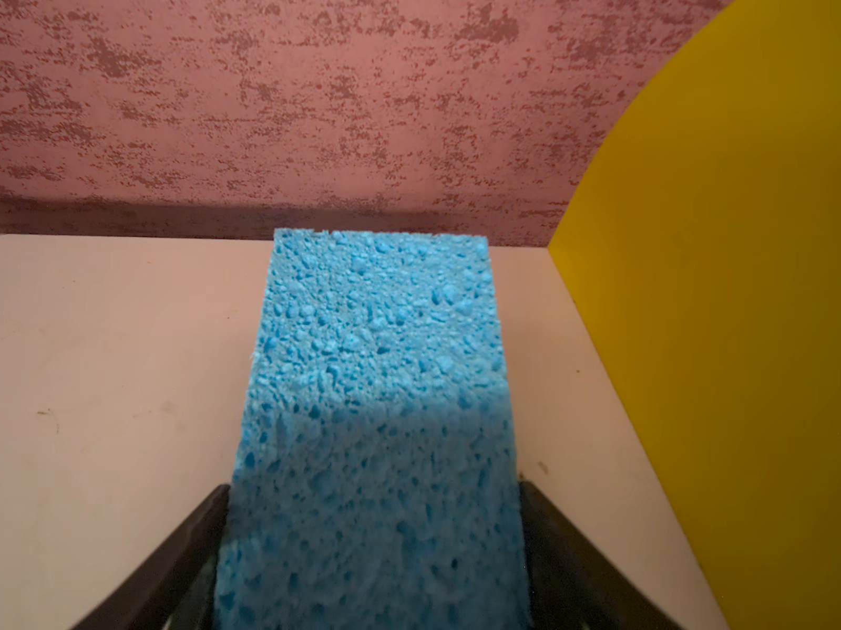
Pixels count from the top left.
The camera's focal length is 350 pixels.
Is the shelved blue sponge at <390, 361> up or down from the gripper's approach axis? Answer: up
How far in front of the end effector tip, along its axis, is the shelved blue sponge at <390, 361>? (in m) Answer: ~0.018 m
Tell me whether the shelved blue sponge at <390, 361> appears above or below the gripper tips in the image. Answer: above
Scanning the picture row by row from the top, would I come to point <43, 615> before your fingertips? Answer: no
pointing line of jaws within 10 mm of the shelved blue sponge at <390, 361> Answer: no
